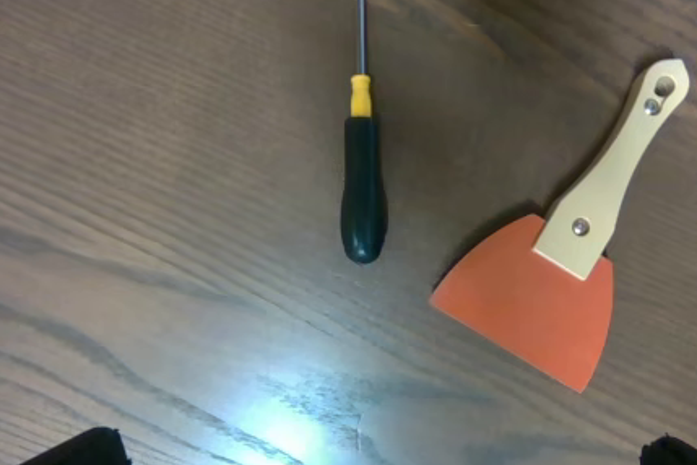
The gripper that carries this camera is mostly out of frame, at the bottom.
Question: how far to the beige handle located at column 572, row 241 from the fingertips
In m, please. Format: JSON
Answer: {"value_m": 0.217}

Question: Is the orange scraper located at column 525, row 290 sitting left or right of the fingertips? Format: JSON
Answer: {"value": "right"}

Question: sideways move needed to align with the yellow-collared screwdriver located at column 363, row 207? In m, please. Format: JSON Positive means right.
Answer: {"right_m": -0.012}

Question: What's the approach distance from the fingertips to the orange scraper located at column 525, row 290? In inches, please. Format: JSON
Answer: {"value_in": 7.1}

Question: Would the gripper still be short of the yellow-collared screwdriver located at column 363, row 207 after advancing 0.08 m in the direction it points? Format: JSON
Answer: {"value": true}

